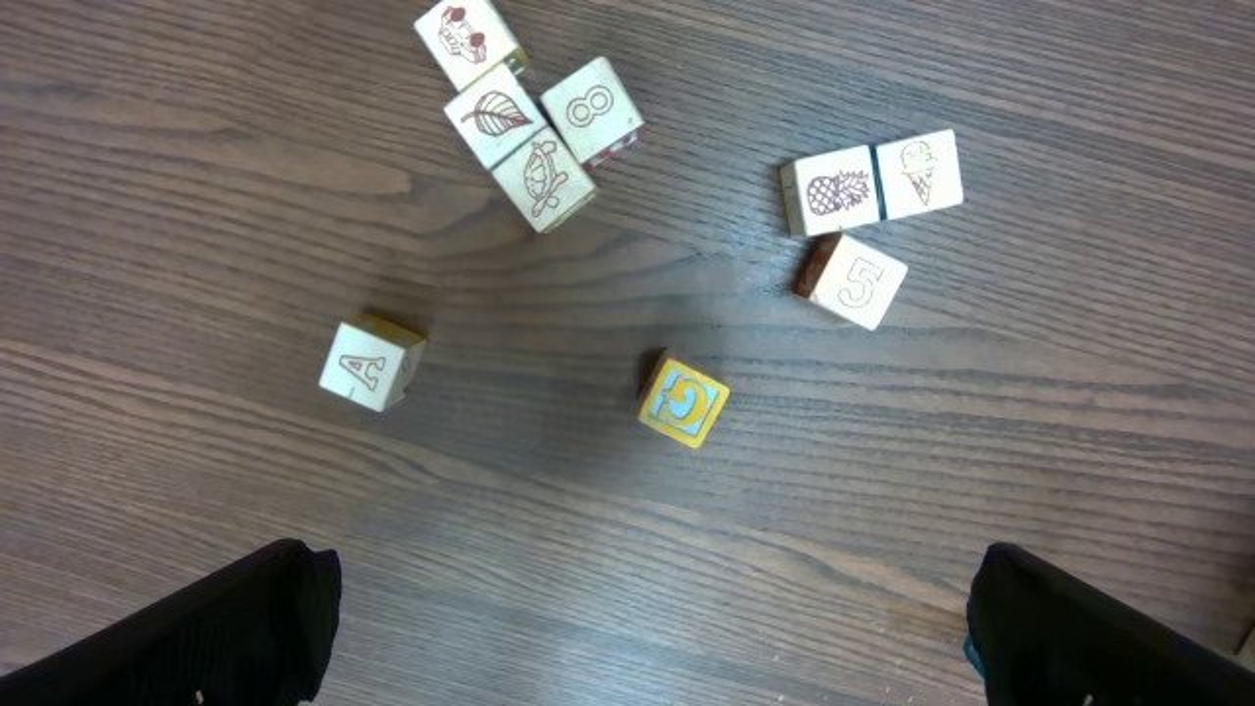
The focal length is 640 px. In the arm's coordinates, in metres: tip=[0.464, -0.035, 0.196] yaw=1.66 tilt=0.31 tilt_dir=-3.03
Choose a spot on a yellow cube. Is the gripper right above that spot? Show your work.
Yellow cube: at (687, 395)
Where the gripper would land: (631, 363)
Offset right in the picture ≈ 0.023 m
Offset up in the picture ≈ -0.008 m
Picture right, in the arm's axes = (cos(yaw), sin(yaw)) = (cos(1.66), sin(1.66)) = (-0.089, 0.996)
Picture up, in the arm's axes = (-sin(yaw), cos(yaw)) = (-0.996, -0.089)
Move = offset right * picture right + offset up * picture up = 0.023 * (-0.089, 0.996) + (-0.008) * (-0.996, -0.089) = (0.006, 0.024) m
New position = tip + move = (0.464, -0.035) + (0.006, 0.024) = (0.470, -0.011) m
Length of the move = sqrt(0.006^2 + 0.024^2) = 0.025 m
Lined up (within 0.02 m)? 0.025 >= 0.02, so no
